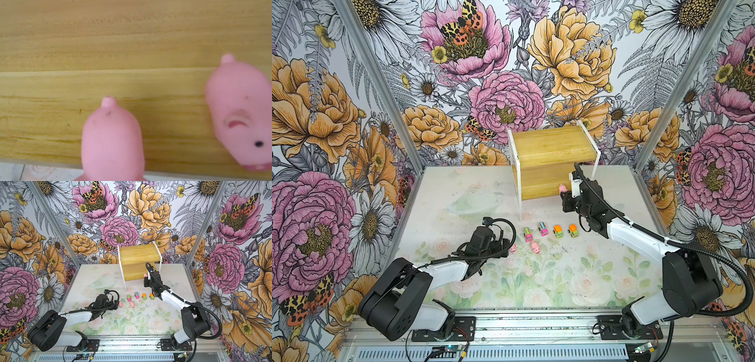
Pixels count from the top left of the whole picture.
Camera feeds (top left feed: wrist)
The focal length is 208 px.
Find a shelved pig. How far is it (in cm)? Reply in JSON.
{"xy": [246, 116], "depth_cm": 8.6}
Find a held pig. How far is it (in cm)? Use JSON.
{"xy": [112, 148], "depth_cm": 8.5}
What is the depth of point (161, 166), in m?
0.106
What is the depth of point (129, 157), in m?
0.084
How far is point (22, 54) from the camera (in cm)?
17.0
